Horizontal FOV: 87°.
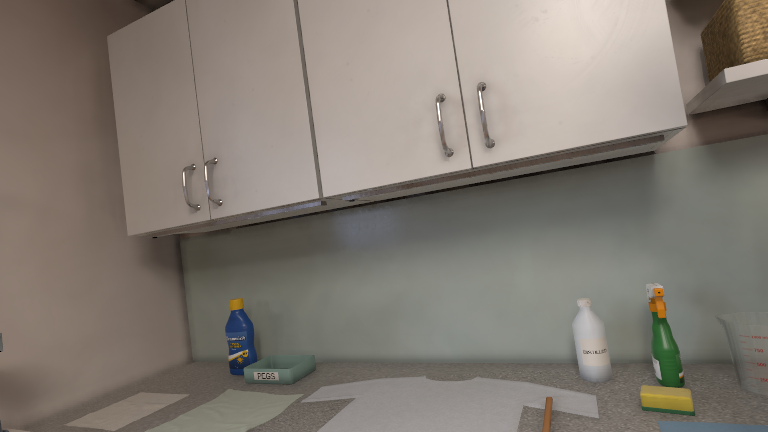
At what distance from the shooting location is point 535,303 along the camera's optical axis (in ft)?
3.81

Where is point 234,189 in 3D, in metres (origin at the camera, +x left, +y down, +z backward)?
(0.442, -0.078, -1.203)

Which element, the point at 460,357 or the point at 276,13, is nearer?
the point at 276,13

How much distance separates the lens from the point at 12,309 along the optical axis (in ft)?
4.02

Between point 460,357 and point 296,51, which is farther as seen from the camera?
point 460,357

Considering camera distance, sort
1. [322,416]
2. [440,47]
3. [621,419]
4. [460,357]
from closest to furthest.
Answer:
[621,419] < [440,47] < [322,416] < [460,357]

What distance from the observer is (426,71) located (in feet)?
3.12

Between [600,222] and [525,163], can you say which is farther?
[600,222]

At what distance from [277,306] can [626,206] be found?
1204mm

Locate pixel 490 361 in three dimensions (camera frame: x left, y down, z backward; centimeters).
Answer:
(-31.8, 43.5, -121.6)

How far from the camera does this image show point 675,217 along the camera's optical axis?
1022 mm

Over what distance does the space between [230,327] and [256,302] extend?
156mm

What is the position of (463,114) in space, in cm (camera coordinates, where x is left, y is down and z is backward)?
(-17.9, -22.9, -91.7)

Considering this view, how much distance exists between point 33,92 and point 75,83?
15.0 cm

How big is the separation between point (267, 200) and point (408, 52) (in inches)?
21.68

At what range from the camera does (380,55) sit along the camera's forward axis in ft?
3.28

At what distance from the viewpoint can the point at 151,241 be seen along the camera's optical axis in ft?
5.44

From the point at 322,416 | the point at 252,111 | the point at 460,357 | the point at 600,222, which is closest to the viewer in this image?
the point at 322,416

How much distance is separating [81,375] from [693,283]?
1852mm

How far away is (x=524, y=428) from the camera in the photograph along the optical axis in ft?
2.66

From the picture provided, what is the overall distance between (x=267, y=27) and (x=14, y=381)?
1277 mm

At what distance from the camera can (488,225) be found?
1215mm

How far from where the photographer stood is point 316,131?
3.547 feet
